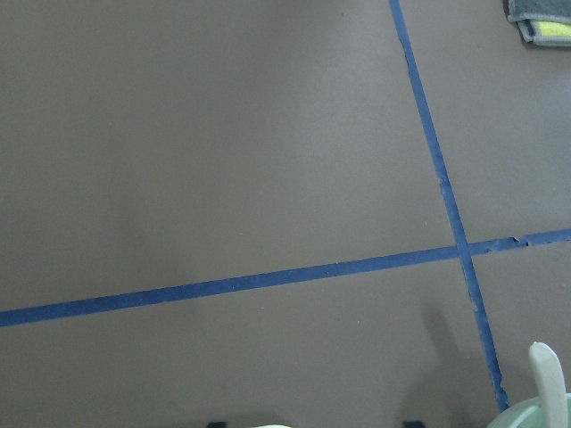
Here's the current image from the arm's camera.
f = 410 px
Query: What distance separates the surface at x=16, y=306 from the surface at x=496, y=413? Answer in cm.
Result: about 34.3 centimetres
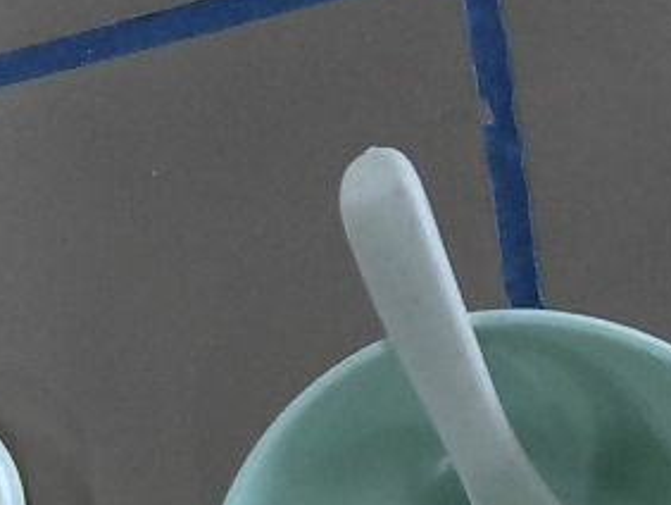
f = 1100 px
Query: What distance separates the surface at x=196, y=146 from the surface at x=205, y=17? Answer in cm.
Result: about 3.6 centimetres
